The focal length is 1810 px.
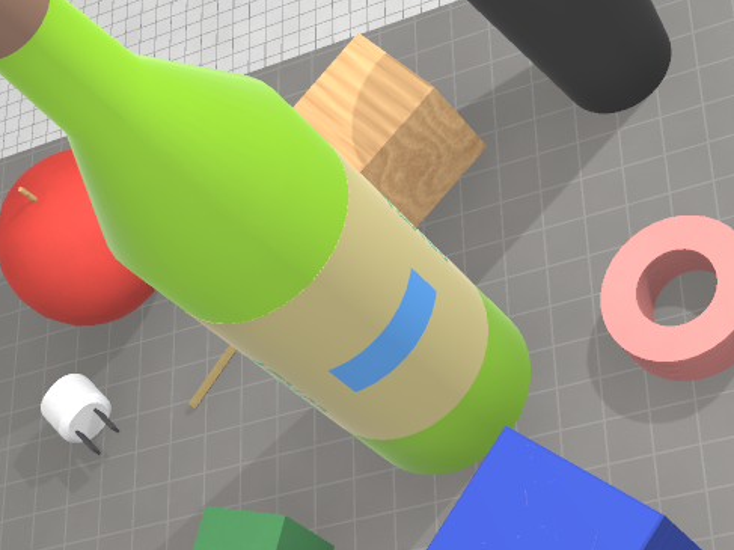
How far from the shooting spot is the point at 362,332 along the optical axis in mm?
627

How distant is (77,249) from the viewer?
0.782 meters

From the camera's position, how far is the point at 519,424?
71.3 centimetres

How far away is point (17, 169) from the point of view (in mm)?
921

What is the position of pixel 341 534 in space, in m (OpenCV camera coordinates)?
(-0.010, 0.104, 0.731)

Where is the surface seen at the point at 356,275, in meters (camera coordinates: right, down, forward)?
(-0.004, 0.000, 0.611)

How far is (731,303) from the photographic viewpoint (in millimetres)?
669

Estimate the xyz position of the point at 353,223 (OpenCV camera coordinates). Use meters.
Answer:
(-0.005, -0.017, 0.606)

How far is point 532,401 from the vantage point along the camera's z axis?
0.714 m

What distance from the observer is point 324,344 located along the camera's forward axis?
623 millimetres

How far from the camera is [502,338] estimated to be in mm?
702

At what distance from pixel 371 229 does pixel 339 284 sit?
0.077 feet

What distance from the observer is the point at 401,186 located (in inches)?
29.86
